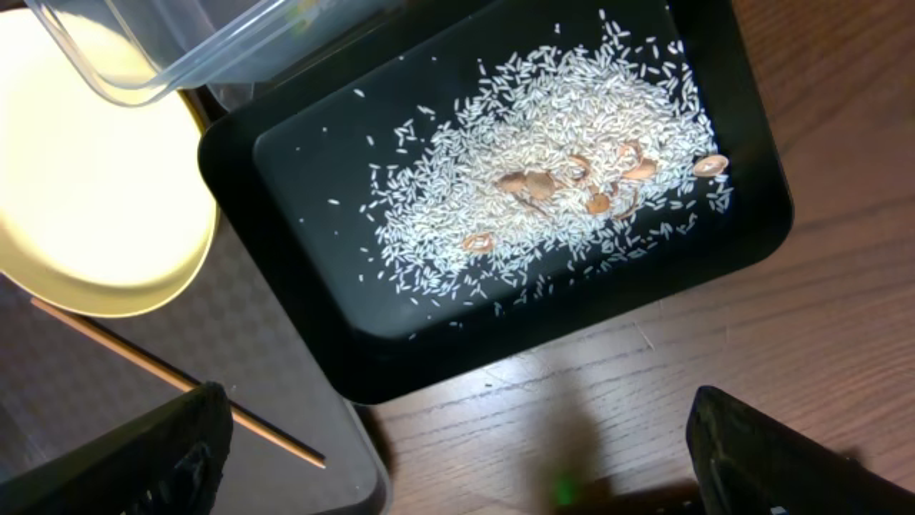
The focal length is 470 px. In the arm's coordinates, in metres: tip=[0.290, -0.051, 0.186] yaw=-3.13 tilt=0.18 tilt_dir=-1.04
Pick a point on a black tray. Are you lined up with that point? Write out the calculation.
Black tray: pixel (280, 165)
Going straight down, the gripper lands at: (483, 226)
Gap right in the picture ≈ -0.126 m
Gap up in the picture ≈ 0.034 m
Picture right, in the arm's axes = (cos(yaw), sin(yaw)) = (cos(-3.13), sin(-3.13)) = (-1.000, -0.012)
Picture up, in the arm's axes = (-sin(yaw), cos(yaw)) = (0.012, -1.000)
Move = gap right × picture right + gap up × picture up = -0.126 × (-1.000, -0.012) + 0.034 × (0.012, -1.000) = (0.126, -0.032) m
Goal = tip + move = (0.290, -0.051) + (0.126, -0.032) = (0.416, -0.083) m
Distance to move = √(0.126² + (-0.032)²) = 0.130 m
Lined up (within 0.02 m)? 0.130 ≥ 0.02, so no
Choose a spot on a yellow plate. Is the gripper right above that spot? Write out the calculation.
Yellow plate: pixel (106, 199)
Going straight down, the gripper lands at: (483, 226)
Gap right in the picture ≈ -0.248 m
Gap up in the picture ≈ 0.012 m
Picture right, in the arm's axes = (cos(yaw), sin(yaw)) = (cos(-3.13), sin(-3.13)) = (-1.000, -0.012)
Picture up, in the arm's axes = (-sin(yaw), cos(yaw)) = (0.012, -1.000)
Move = gap right × picture right + gap up × picture up = -0.248 × (-1.000, -0.012) + 0.012 × (0.012, -1.000) = (0.248, -0.009) m
Goal = tip + move = (0.290, -0.051) + (0.248, -0.009) = (0.538, -0.060) m
Distance to move = √(0.248² + (-0.009)²) = 0.248 m
Lined up (within 0.02 m)? 0.248 ≥ 0.02, so no
